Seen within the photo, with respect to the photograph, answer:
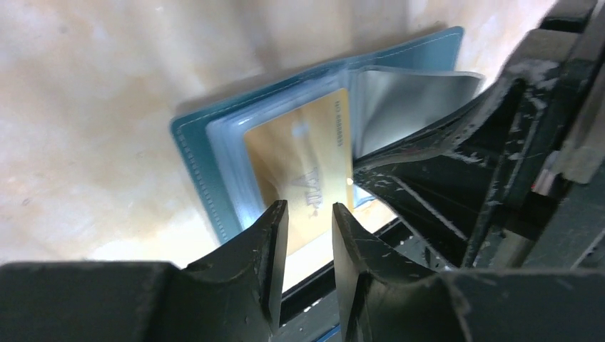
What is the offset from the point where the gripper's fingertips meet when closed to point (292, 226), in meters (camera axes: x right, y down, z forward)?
(-0.008, 0.011, 0.017)

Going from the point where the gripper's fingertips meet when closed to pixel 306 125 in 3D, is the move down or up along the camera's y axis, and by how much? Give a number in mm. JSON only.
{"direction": "up", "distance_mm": 40}

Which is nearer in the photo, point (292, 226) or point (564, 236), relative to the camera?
point (564, 236)

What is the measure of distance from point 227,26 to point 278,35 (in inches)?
0.83

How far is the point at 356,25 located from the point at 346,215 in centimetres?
8.8

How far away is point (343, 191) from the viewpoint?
6.87 inches

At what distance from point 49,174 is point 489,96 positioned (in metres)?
0.148

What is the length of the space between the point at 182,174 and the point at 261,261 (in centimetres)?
7.5

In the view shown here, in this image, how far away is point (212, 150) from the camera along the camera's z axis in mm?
135

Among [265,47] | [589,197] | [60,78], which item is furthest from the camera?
[265,47]

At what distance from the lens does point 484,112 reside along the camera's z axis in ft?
0.288

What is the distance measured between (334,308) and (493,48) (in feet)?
0.786

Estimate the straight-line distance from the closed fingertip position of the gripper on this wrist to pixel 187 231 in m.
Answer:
0.062

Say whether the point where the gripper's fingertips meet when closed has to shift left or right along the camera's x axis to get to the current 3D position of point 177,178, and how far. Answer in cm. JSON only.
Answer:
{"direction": "left", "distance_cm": 5.8}

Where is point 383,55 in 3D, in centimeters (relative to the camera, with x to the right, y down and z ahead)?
(3.8, -5.8, 15.6)

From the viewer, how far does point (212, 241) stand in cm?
16.6

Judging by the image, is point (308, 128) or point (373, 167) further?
point (373, 167)

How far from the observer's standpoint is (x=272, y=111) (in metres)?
0.129

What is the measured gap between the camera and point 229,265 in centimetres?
7.4

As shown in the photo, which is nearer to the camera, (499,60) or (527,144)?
(527,144)

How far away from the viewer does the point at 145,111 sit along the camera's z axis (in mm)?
116

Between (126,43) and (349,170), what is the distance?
11.5 centimetres

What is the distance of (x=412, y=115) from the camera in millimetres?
171

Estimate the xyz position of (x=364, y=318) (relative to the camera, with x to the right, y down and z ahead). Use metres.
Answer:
(0.011, 0.030, 0.062)

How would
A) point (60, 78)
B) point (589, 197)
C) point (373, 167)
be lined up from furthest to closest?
point (373, 167)
point (60, 78)
point (589, 197)

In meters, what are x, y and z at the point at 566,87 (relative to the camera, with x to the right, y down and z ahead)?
(0.059, -0.019, 0.070)

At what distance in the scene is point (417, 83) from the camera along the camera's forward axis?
15.9 centimetres
